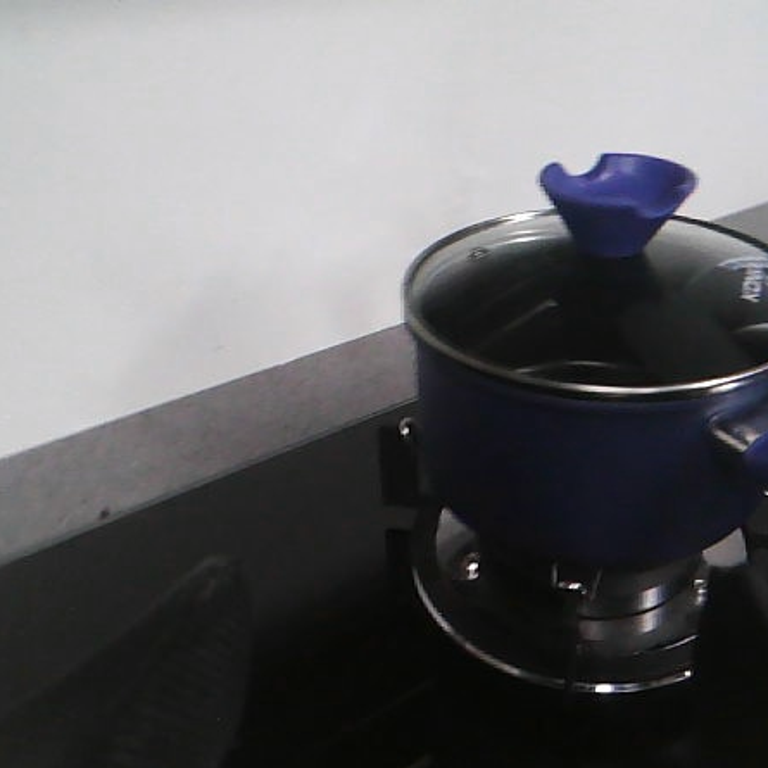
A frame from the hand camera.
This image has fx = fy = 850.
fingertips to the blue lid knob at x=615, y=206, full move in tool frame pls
0.051 m right; 0.024 m up; 0.205 m forward
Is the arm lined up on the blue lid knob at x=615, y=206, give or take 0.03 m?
no
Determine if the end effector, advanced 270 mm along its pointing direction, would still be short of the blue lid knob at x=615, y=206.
no
